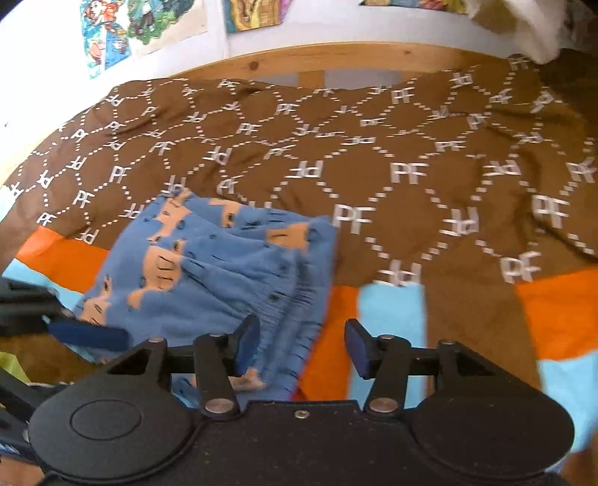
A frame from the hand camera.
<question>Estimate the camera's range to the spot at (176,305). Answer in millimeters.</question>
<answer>177 mm</answer>
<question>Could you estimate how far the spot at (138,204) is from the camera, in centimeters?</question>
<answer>32.7 cm</answer>
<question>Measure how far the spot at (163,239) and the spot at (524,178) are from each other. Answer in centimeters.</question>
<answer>32.1 cm</answer>
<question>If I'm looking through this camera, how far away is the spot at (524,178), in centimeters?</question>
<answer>17.7 cm</answer>
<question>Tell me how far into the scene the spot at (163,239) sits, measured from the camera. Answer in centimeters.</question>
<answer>22.2 cm</answer>
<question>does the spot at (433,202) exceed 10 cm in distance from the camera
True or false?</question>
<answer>true</answer>
